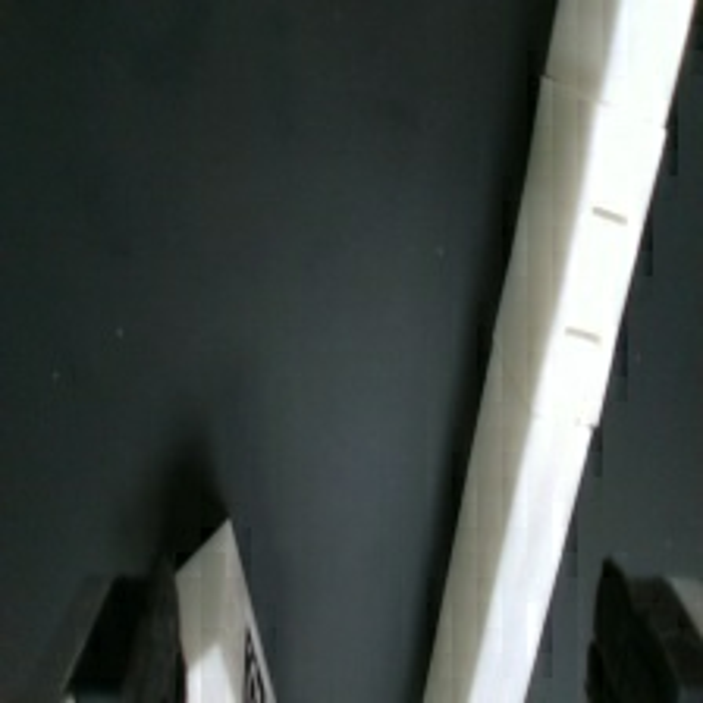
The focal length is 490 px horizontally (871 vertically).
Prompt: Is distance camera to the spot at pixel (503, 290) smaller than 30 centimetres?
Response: yes

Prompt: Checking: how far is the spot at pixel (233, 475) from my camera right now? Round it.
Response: approximately 17 centimetres

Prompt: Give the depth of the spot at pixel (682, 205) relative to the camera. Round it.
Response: approximately 17 centimetres

